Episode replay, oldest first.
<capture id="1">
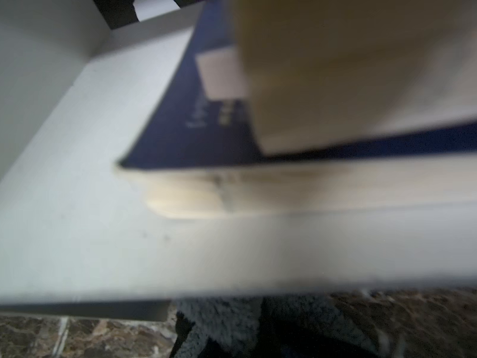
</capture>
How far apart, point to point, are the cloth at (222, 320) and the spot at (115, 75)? Best guess: 10.7 cm.
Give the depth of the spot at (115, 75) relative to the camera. That's 9.6 cm.
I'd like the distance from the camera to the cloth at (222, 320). Maybe 6.2 cm.
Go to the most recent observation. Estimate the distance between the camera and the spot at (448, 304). Roughly 11.7 cm.
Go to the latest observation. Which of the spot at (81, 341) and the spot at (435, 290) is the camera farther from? The spot at (81, 341), it's more distant.
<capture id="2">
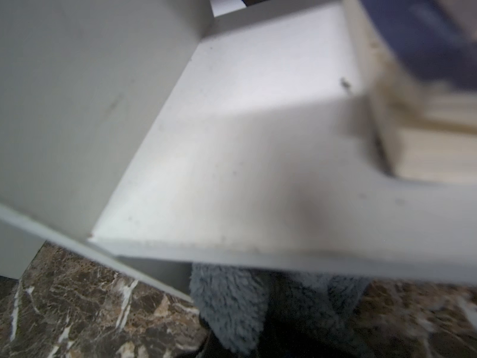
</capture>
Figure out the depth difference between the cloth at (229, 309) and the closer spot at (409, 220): by 2.7 cm
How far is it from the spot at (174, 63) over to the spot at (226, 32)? About 4.1 cm, straight-line.
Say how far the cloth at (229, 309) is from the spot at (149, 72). Estimated: 8.5 cm.
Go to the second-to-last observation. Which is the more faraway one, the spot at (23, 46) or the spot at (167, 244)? The spot at (23, 46) is farther.
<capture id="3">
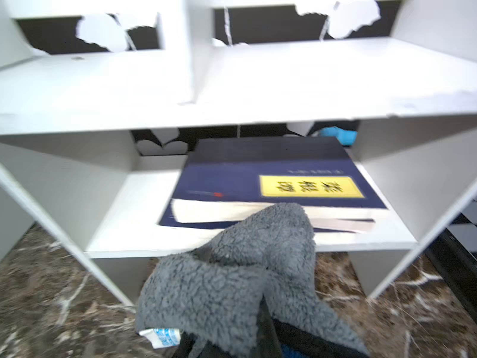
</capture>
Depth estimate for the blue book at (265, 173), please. I'd say 20.9 cm.
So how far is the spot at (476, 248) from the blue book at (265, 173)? 30.7 cm or so.
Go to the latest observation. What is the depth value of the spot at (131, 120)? Approximately 10.8 cm.
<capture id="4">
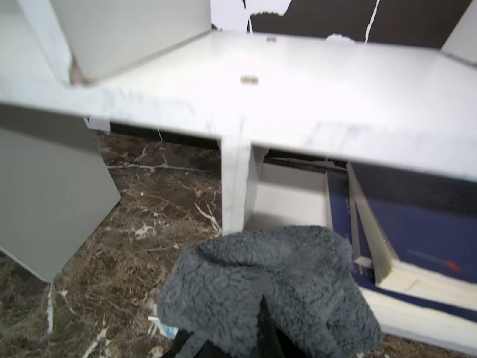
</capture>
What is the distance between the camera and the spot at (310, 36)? I'd say 35.1 cm.
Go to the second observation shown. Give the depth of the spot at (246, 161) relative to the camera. 5.5 cm, roughly.
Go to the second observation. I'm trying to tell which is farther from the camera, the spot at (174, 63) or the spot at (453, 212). The spot at (174, 63), I'd say.
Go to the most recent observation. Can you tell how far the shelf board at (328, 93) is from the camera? The camera is 8.8 cm from the shelf board at (328, 93).
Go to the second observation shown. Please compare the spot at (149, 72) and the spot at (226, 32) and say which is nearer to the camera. Looks like the spot at (149, 72).
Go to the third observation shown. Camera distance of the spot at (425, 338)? 22.7 cm.
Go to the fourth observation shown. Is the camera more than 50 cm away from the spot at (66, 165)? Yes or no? no
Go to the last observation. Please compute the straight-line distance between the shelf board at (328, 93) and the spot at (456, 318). Estimated: 16.6 cm.
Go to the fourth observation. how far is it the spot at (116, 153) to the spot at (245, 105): approx 51.3 cm
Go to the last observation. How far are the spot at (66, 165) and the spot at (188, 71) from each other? About 26.1 cm.
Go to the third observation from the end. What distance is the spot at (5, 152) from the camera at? Roughly 3.9 cm.
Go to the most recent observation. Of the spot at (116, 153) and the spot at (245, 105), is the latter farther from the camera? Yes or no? no
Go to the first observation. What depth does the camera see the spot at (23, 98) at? It's roughly 8.2 cm from the lens.
